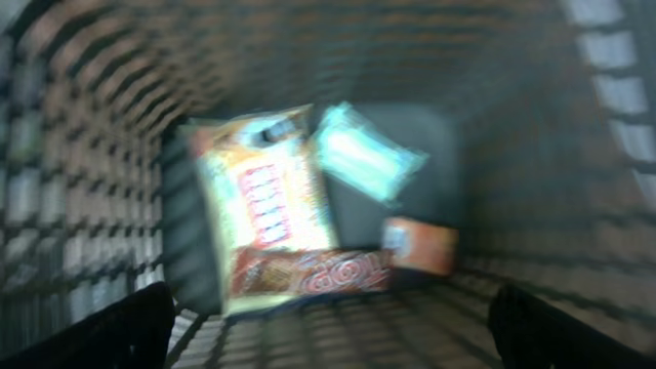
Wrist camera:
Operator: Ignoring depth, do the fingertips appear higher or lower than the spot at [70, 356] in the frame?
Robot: Higher.
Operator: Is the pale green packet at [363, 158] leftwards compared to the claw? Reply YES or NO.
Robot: NO.
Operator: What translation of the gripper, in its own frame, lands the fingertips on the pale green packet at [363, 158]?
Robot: Right by 39 mm, down by 74 mm and forward by 298 mm.
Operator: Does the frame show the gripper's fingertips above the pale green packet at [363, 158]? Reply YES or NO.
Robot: NO.
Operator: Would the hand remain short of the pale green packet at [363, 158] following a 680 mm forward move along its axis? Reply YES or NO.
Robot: NO.
